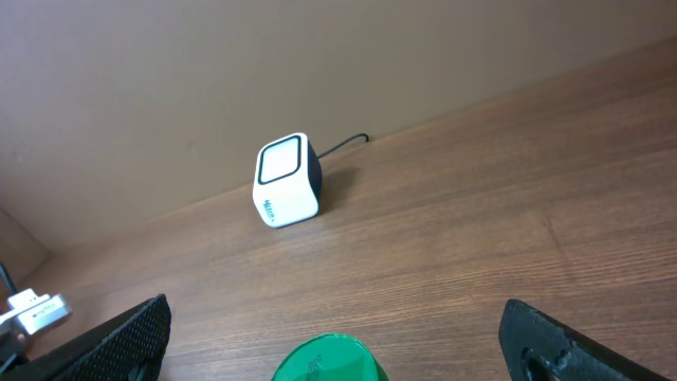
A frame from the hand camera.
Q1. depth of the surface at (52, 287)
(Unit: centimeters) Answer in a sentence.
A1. From the viewpoint of this photo, the surface at (52, 287) is 70.8 centimeters away.

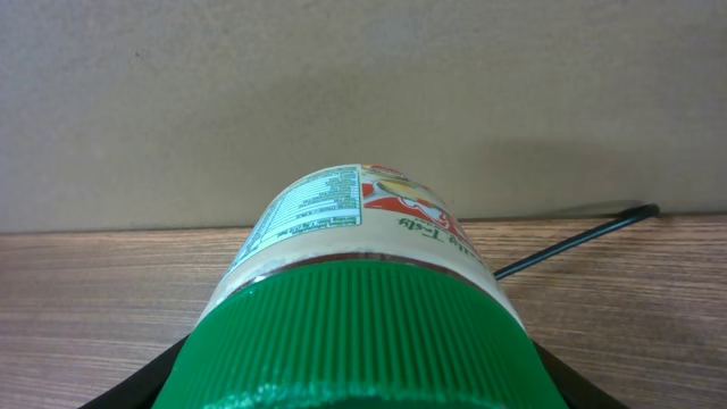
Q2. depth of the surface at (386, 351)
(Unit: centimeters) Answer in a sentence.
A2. From the viewpoint of this photo, the surface at (386, 351) is 5.3 centimeters away.

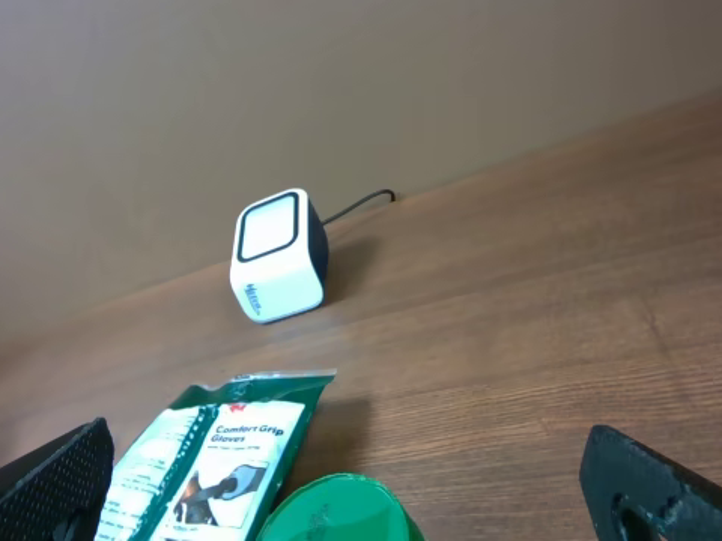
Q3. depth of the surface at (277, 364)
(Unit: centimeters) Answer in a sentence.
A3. From the viewpoint of this photo, the surface at (277, 364) is 43.3 centimeters away.

